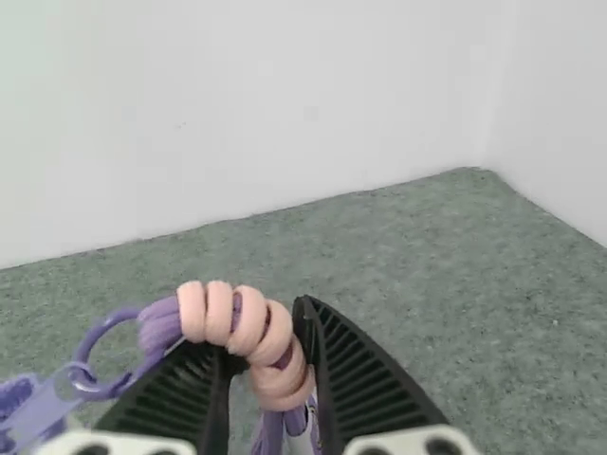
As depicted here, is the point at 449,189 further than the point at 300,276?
Yes

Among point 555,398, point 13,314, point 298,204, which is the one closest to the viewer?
point 555,398

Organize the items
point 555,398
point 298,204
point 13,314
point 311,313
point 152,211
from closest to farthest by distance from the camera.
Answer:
1. point 311,313
2. point 555,398
3. point 13,314
4. point 152,211
5. point 298,204

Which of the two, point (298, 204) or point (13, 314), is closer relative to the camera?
point (13, 314)

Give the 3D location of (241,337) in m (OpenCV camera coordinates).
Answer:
(-0.017, 0.026, 0.102)

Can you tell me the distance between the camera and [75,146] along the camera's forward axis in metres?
0.434

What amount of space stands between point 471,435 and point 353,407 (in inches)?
10.51

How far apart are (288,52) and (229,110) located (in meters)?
0.091

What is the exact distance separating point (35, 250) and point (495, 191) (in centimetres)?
56.4

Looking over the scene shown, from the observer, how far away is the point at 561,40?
489 millimetres

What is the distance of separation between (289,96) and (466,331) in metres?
0.321

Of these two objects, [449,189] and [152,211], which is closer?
[152,211]

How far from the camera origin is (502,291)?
1.383 feet

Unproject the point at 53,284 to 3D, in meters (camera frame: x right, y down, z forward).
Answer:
(-0.269, 0.059, 0.446)

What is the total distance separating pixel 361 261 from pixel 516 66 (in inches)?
13.13

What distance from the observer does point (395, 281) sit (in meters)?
0.438

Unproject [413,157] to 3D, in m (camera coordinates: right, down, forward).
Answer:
(0.147, -0.103, 0.629)

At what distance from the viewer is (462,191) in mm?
579

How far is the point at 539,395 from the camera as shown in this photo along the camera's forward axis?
32.9 cm

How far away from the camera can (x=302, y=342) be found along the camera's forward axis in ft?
0.370

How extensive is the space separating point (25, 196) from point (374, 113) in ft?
1.355

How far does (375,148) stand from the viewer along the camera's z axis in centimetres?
59.3

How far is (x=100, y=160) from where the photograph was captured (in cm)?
45.1
